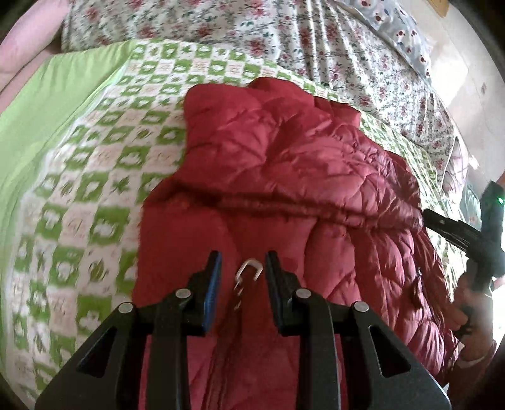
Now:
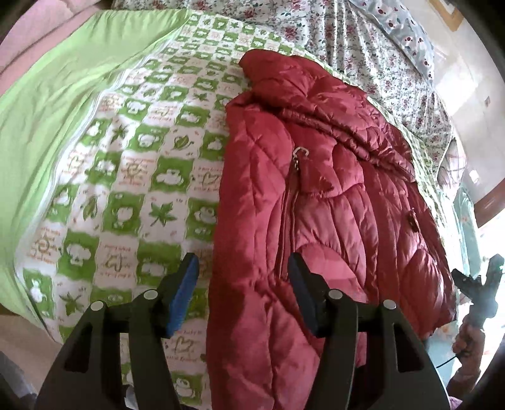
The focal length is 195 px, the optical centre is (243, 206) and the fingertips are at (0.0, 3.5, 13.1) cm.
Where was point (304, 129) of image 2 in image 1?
[260, 220]
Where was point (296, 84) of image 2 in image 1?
[247, 143]
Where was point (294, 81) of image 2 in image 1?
[242, 139]
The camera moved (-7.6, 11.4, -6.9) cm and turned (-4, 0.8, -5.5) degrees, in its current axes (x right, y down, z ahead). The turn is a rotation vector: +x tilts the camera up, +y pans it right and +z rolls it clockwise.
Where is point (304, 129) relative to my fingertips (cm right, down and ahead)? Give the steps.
In image 1: (260, 220)
Lens distortion: too large to triangulate
Depth by eye ≈ 25.6 cm
Right of the camera ≈ 8.9 cm
Down from the camera ≈ -11.1 cm
Offset = (right, down, depth) - fingertips = (8.9, -11.1, 25.6) - (0.0, 3.5, 13.1) = (8.9, -14.6, 12.5) cm
Is that point where the fingertips would close? no
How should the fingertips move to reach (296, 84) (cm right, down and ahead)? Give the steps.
In image 1: (247, 143)
Lens distortion: too large to triangulate
Depth by eye ≈ 25.0 cm
Right of the camera ≈ 8.3 cm
Down from the camera ≈ -18.9 cm
Offset = (right, down, depth) - fingertips = (8.3, -18.9, 25.0) - (0.0, 3.5, 13.1) = (8.3, -22.4, 11.9) cm
Is that point where the fingertips would close? no
